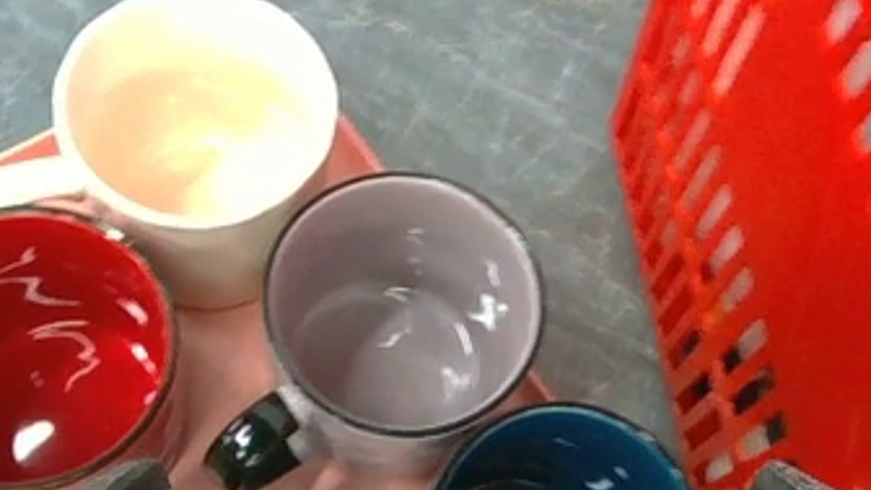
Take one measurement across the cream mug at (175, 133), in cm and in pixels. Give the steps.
Physical span ≈ 8.7 cm
Edge pixels: (55, 87), (316, 188)
Apparent span = √((316 - 55)² + (188 - 87)²) = 280 px
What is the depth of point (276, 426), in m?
0.309
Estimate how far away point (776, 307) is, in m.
0.300
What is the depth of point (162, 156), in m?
0.368
